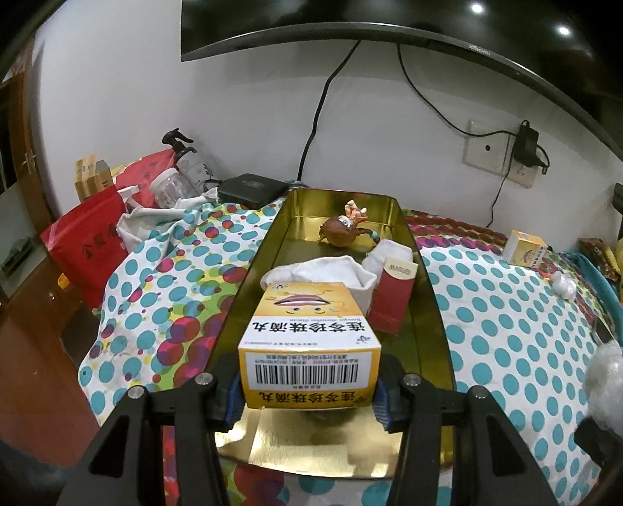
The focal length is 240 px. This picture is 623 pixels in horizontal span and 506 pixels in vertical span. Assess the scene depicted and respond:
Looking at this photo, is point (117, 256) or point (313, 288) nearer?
point (313, 288)

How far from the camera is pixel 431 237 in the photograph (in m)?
0.348

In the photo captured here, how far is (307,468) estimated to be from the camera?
120 millimetres

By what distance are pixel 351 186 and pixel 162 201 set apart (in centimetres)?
37.1

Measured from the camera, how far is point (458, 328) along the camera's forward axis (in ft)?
0.695

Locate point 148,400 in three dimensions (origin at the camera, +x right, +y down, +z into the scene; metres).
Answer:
(-0.056, 0.047, 0.061)

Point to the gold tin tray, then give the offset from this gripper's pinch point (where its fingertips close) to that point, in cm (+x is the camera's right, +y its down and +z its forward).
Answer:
[249, 280], offset (-4.9, -2.5, 6.9)

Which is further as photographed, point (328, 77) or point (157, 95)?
point (157, 95)

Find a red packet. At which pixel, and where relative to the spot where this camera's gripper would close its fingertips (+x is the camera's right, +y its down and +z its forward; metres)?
[393,300], offset (0.071, -0.009, 0.057)

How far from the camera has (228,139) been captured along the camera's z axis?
0.447 meters

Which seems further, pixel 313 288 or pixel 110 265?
pixel 110 265

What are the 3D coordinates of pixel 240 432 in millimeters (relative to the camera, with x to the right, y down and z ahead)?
(-48, 118, 138)

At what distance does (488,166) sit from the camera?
31.6cm

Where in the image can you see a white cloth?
[331,273]

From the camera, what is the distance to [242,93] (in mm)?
374

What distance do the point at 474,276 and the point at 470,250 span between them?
2.93 inches

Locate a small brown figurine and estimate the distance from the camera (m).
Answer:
[343,232], 0.288 m

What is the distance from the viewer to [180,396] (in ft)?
0.213

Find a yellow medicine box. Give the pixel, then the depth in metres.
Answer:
(312, 343), 0.082 metres

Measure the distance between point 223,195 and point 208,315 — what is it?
269 mm

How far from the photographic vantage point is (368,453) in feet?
0.417

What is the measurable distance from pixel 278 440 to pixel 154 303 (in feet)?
0.662
